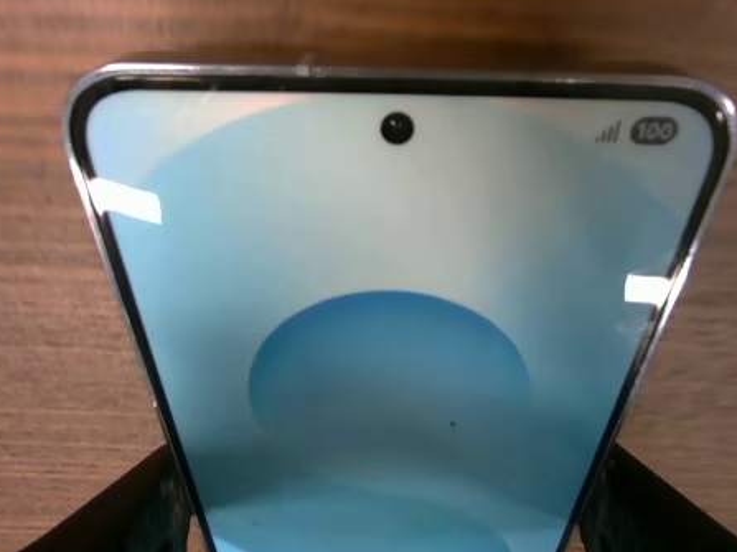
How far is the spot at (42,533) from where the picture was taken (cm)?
Roughly 12.3 centimetres from the viewpoint.
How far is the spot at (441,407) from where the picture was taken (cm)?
Roughly 7.3 centimetres from the viewpoint.
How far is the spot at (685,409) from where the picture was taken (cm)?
Roughly 9.8 centimetres from the viewpoint.
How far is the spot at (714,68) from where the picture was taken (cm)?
Roughly 6.8 centimetres from the viewpoint.
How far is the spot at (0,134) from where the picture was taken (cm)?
Roughly 7.6 centimetres from the viewpoint.
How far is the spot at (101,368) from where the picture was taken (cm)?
Roughly 9.7 centimetres from the viewpoint.
